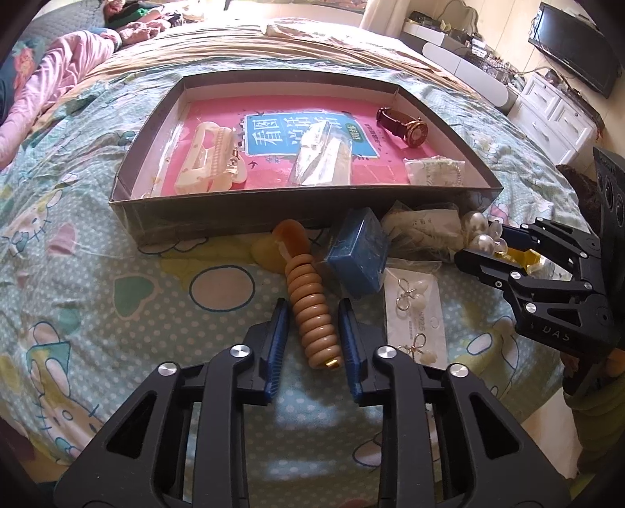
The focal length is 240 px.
Question: From this vantage point, how far off is the blue box seen at (359, 250) in centimetres?
Answer: 11.2

Question: Looking at this photo, what's the depth of the brown watch seen at (406, 125) in centimetres?
Answer: 21.4

Question: How far away from the viewer does the earring card seen at (414, 317) sit in centimetres?
Answer: 11.6

Question: distance from the dark shallow box seen at (274, 219) to the earring card seen at (414, 317) in centimetres?
Answer: 9.4

Question: What is the distance between the camera and the dark shallow box seen at (274, 219) in centimetres?
Answer: 13.4

Question: What's the z-distance of the surface at (337, 409) from the camera in centimetres?
Answer: 9.4

Question: How much distance separates the camera from the surface at (277, 190) in centimetres?
Answer: 11.3

Question: How far is the surface at (227, 376) from me, looking through this camera in centimetres?
Answer: 6.1

